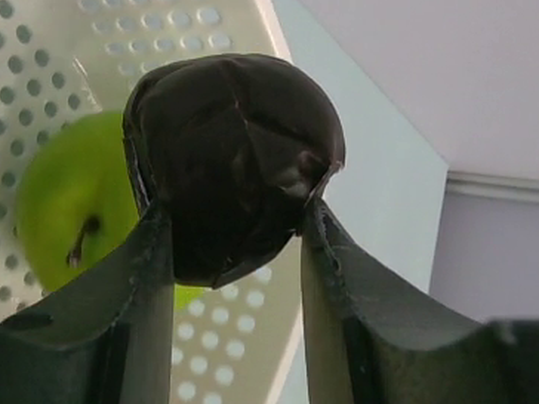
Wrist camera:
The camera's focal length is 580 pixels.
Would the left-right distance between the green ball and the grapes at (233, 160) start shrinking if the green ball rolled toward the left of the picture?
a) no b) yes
a)
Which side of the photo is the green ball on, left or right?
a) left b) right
a)
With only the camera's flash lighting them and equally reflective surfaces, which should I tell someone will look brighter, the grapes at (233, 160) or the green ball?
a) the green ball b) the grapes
b)
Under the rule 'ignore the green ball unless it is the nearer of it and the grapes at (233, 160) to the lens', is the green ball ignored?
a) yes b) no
a)
